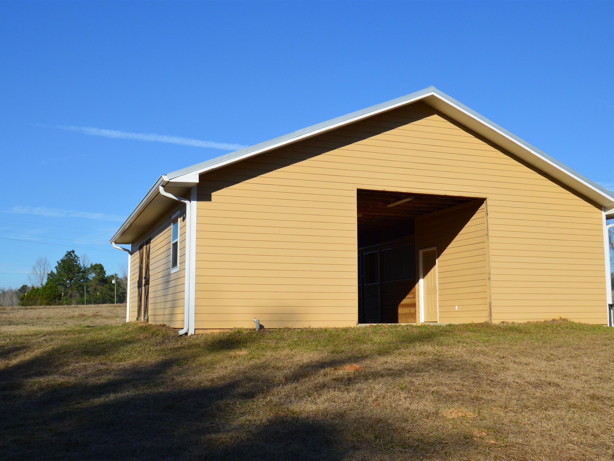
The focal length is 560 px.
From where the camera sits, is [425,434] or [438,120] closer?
[425,434]

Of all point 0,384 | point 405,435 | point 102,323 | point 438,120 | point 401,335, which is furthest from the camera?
point 102,323

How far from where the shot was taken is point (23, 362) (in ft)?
31.9

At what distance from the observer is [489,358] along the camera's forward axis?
29.6ft

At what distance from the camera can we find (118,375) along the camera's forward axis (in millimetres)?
8474

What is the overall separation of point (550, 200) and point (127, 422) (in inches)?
448

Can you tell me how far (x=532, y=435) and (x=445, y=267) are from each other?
932cm

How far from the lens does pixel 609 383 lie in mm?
7761

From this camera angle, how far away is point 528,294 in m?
13.1

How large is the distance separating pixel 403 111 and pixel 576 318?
655 cm

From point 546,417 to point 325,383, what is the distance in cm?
272

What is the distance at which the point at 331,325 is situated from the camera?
11.5m

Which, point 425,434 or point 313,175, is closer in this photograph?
point 425,434

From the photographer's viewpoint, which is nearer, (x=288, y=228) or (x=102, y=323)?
(x=288, y=228)

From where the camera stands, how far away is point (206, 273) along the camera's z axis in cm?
1083

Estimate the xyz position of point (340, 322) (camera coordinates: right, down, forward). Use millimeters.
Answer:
(686, 1902, 11569)

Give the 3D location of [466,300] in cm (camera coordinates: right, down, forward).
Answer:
(397, 173, 1386)

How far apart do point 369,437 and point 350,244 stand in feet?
21.2

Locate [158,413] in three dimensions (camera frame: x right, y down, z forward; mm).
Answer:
(-1692, 2079, 6409)

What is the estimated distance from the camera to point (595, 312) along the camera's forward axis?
13699mm

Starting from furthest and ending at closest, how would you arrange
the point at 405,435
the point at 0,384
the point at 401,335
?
1. the point at 401,335
2. the point at 0,384
3. the point at 405,435

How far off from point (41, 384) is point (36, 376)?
68 centimetres

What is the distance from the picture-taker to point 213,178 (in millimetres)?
11107
